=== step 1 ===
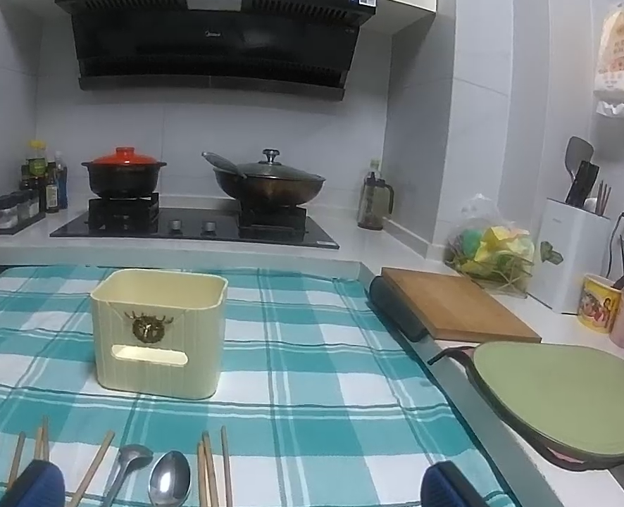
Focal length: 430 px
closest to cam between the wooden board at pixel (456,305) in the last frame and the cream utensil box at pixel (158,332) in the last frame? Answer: The cream utensil box
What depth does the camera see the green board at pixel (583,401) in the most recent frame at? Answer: 477 millimetres
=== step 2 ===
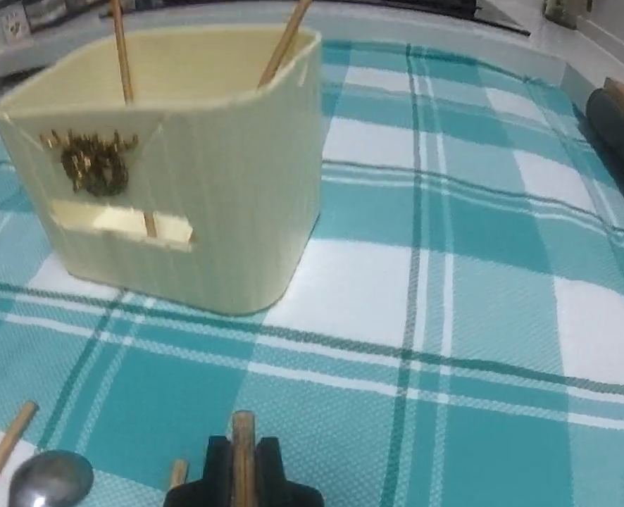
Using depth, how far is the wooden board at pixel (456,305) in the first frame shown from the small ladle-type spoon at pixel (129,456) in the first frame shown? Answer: 590 millimetres
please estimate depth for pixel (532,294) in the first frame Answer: 982 millimetres
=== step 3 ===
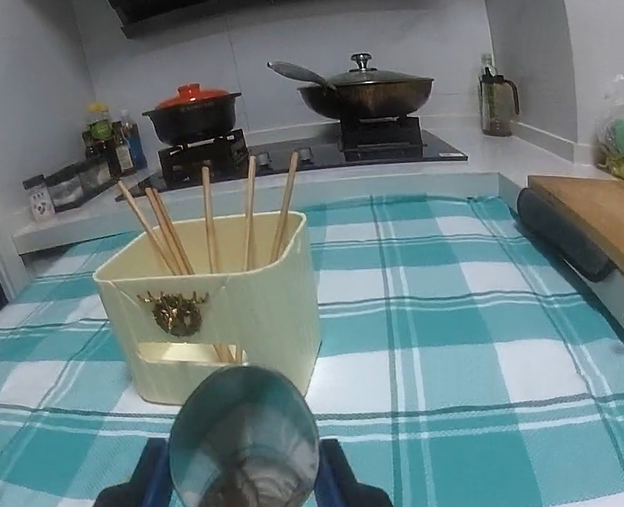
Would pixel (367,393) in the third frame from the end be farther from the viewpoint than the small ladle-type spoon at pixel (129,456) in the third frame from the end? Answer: Yes
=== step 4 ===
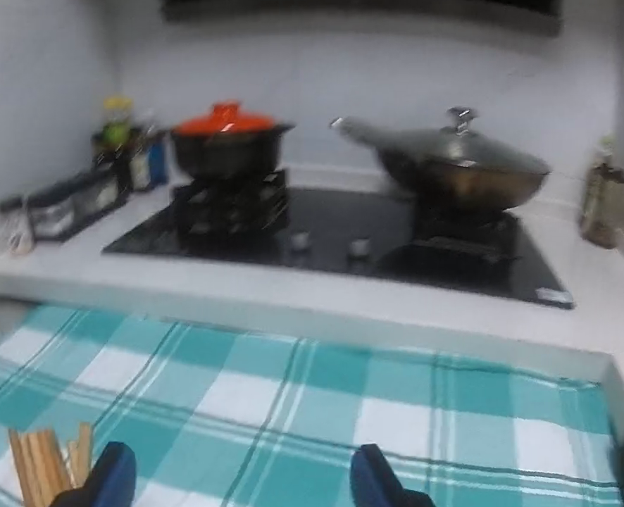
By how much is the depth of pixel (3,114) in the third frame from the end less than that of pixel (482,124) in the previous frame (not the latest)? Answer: 1016 millimetres
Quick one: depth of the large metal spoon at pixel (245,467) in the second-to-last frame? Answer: 98 millimetres
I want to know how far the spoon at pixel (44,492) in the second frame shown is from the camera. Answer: 139 millimetres
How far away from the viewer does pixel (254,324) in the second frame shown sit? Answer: 230 millimetres
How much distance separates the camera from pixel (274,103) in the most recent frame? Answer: 1010 millimetres
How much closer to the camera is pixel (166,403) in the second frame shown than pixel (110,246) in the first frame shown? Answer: 722 millimetres
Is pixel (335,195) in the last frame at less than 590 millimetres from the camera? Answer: No
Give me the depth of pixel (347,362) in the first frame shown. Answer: 649 millimetres
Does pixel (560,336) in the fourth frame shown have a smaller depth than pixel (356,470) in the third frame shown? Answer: No
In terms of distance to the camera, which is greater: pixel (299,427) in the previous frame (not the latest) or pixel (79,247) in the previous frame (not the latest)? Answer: Pixel (79,247) in the previous frame (not the latest)
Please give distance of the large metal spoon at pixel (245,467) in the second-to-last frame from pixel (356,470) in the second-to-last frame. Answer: 197 millimetres
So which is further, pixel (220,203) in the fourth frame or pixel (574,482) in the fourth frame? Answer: Pixel (220,203) in the fourth frame
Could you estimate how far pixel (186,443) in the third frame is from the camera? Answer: 101 millimetres
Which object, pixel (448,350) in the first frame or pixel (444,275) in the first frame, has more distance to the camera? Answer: Pixel (444,275) in the first frame
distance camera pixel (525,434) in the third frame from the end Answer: 186 millimetres
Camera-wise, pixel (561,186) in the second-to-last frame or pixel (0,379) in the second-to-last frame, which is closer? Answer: Pixel (0,379) in the second-to-last frame
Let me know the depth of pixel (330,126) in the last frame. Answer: 1011 millimetres
